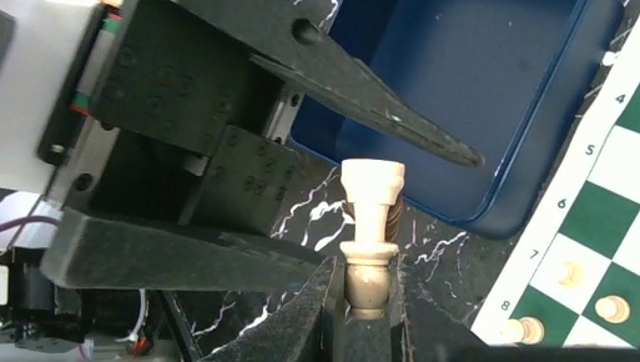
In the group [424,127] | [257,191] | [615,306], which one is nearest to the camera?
[424,127]

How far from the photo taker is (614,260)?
29.3 centimetres

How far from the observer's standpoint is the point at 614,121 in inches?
12.23

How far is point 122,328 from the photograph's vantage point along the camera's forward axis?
1.815ft

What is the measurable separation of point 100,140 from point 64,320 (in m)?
0.38

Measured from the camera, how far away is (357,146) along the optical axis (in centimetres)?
44.6

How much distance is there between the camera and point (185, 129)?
7.26 inches

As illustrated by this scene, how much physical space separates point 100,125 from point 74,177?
0.057 feet

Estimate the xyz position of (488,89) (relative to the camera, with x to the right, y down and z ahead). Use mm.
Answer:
(120, -65, 375)

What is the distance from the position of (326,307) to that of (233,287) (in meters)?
0.09

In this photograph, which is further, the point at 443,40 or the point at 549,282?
the point at 443,40

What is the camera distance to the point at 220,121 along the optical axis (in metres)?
0.19

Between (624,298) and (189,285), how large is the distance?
0.24m

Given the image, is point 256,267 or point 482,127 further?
point 482,127

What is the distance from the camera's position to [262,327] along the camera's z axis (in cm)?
9.5

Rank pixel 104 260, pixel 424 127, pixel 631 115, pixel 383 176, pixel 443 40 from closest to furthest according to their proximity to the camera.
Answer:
1. pixel 383 176
2. pixel 104 260
3. pixel 424 127
4. pixel 631 115
5. pixel 443 40

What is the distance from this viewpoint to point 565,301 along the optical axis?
306 millimetres

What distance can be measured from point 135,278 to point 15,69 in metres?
0.07

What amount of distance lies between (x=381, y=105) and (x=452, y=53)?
0.24 m

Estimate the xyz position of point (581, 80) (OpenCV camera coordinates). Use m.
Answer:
(0.162, -0.063, 0.318)

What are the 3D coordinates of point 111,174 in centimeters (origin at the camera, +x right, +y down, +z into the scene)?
(-6.4, -0.2, 17.9)

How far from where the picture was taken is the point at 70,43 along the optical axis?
6.38 inches

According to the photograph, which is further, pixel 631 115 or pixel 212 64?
pixel 631 115
